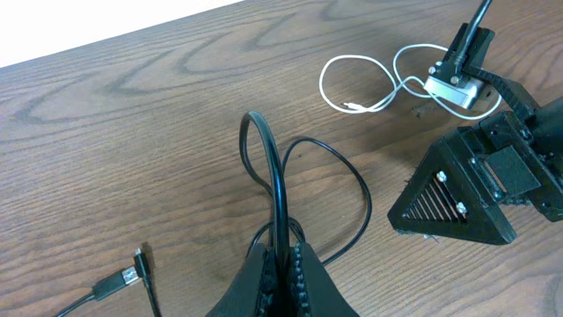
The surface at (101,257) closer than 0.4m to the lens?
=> Yes.
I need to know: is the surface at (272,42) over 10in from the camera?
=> Yes.
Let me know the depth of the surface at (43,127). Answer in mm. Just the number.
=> 352
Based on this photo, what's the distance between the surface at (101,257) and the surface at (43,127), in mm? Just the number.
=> 192
